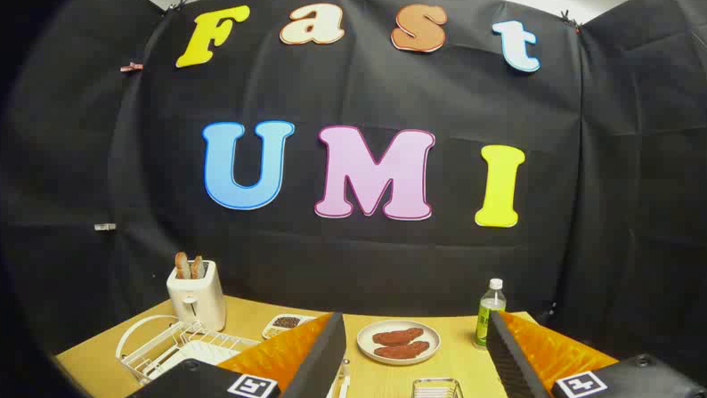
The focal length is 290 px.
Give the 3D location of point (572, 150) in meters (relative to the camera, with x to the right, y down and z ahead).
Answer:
(0.779, -0.211, 0.826)

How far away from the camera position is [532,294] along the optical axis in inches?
32.93

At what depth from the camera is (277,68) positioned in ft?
2.749

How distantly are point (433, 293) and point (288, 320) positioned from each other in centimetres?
43.8

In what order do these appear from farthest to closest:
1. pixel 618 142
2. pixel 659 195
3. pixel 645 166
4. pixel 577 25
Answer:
1. pixel 577 25
2. pixel 618 142
3. pixel 645 166
4. pixel 659 195

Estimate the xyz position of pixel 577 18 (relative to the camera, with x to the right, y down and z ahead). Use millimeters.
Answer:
(998, -1039, 817)

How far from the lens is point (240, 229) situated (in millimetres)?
832

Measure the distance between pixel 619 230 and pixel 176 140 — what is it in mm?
1505

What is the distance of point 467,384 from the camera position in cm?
43.0

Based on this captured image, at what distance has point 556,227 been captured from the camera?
83.4 centimetres

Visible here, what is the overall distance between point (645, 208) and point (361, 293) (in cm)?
93.9

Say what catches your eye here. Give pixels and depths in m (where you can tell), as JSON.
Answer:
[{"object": "green bottle", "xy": [487, 305]}, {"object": "white wire dish rack", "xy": [174, 346]}, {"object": "small dish", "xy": [284, 324]}, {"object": "white toaster", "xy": [196, 295], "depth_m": 0.563}]

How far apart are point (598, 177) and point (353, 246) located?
0.883 m

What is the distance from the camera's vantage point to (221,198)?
32.77 inches

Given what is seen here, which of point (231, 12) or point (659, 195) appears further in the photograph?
point (231, 12)

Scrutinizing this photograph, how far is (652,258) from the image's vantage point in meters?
0.497

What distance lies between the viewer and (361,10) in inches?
33.03

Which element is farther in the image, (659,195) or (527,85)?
(527,85)
